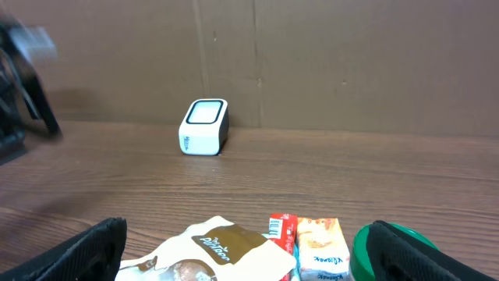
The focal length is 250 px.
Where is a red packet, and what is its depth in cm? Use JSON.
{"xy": [283, 222], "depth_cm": 30.6}
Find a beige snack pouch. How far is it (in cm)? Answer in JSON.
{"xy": [219, 252], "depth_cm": 27.2}
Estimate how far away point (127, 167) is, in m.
0.519
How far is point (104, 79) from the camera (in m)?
0.741
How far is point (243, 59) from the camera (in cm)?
59.6
